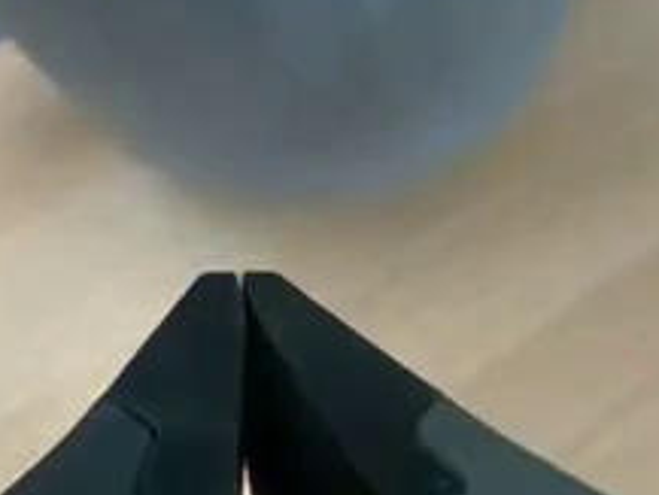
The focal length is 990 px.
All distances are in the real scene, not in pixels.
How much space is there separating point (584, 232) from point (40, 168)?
3.56 inches

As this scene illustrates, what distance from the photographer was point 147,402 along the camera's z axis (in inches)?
2.89

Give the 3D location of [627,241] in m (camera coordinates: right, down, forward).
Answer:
(0.040, -0.001, 0.145)

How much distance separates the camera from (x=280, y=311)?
95 mm

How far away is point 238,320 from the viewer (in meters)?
0.092

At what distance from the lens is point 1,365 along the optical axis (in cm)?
16.1

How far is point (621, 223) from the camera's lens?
0.146m

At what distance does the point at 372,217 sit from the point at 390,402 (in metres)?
0.077

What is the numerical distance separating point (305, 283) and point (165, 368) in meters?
0.074

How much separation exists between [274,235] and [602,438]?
0.176ft

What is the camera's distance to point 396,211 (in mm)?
152

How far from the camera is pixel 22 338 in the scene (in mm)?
161

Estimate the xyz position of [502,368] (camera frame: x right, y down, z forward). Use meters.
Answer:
(0.023, 0.016, 0.144)

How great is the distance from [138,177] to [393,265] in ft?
0.152

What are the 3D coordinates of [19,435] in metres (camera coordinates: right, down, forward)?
(-0.050, 0.030, 0.157)

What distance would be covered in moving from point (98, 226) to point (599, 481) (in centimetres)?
8.4

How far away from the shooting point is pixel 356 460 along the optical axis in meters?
0.068

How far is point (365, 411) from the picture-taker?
7.5cm
